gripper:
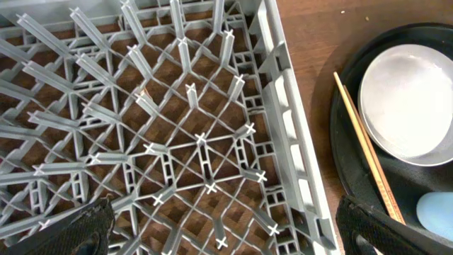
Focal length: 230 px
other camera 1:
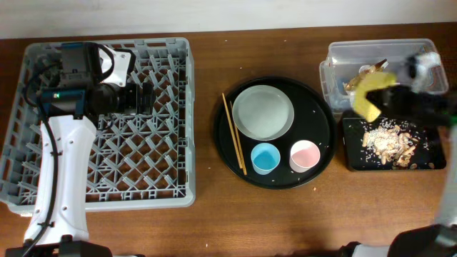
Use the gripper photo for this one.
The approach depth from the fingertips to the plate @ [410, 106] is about 26.9 centimetres.
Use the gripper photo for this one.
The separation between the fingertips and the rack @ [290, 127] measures 19.7 centimetres.
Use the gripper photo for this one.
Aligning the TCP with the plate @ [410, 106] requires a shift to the right.
